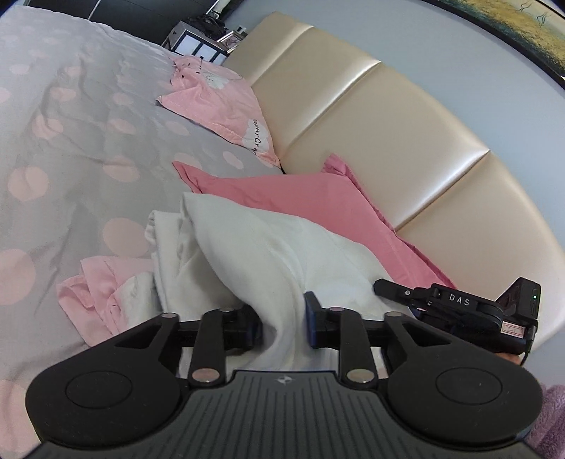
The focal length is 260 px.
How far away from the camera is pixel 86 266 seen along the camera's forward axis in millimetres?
221

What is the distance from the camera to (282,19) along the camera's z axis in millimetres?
1030

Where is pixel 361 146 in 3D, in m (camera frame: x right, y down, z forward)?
(0.223, -0.257, 0.710)

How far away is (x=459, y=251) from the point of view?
51.0 centimetres

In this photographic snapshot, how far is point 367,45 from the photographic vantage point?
80.7 centimetres

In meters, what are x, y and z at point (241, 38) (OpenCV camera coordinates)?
(-0.262, -1.197, 1.257)

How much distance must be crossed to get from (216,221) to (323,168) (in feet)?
2.192

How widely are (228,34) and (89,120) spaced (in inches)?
55.15

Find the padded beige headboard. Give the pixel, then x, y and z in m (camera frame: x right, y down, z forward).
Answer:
(370,116), at (0.255, -0.353, 0.697)

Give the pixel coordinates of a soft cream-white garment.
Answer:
(254, 248)

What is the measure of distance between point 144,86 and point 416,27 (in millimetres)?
985

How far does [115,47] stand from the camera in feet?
2.130

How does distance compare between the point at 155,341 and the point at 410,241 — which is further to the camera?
the point at 410,241

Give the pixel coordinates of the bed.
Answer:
[70,116]

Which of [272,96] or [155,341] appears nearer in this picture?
[155,341]

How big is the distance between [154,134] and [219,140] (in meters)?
0.240

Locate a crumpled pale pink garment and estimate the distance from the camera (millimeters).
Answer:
[96, 292], 219 millimeters

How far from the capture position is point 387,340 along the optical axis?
8.5 centimetres

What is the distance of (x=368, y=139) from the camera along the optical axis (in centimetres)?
69.7

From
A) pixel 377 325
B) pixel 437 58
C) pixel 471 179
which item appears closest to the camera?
pixel 377 325

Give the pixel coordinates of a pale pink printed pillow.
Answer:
(218, 103)

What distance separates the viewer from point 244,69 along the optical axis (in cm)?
113.1

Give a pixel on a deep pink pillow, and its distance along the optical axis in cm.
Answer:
(300, 197), 54.8 cm
